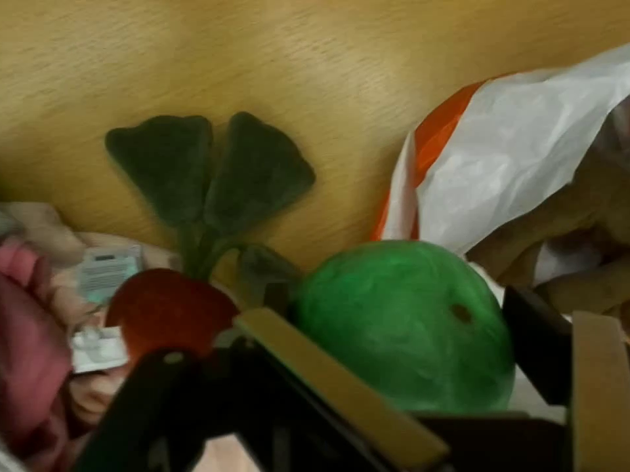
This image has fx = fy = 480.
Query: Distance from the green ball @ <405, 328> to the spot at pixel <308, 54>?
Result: About 0.240 m
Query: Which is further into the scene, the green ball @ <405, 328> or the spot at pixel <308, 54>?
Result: The spot at pixel <308, 54>
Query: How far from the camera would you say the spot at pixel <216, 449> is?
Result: About 0.301 m
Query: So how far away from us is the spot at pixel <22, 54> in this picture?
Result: About 0.308 m
